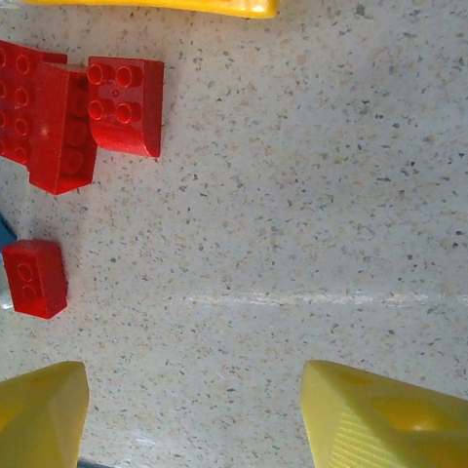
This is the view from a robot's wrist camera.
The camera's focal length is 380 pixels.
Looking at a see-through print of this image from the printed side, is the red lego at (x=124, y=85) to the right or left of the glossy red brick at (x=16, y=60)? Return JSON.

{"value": "right"}

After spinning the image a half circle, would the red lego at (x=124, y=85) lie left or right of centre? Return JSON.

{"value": "right"}

